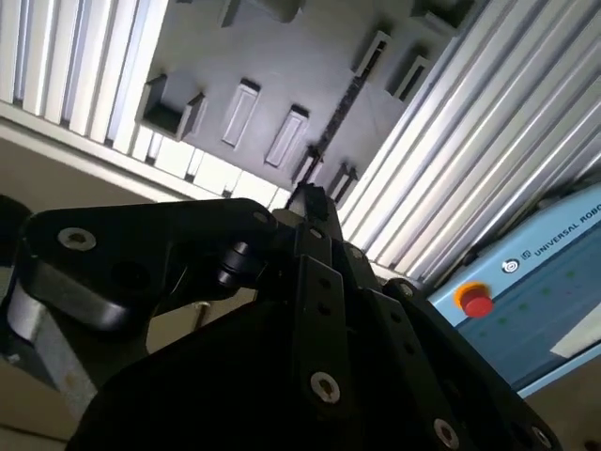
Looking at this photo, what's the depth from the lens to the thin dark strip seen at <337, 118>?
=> 32 cm.
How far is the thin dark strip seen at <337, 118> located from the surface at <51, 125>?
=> 26 cm.
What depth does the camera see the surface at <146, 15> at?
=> 29 cm.
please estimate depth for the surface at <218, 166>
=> 36 cm.
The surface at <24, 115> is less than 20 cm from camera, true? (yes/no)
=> No.
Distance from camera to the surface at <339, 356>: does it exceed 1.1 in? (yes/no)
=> Yes.
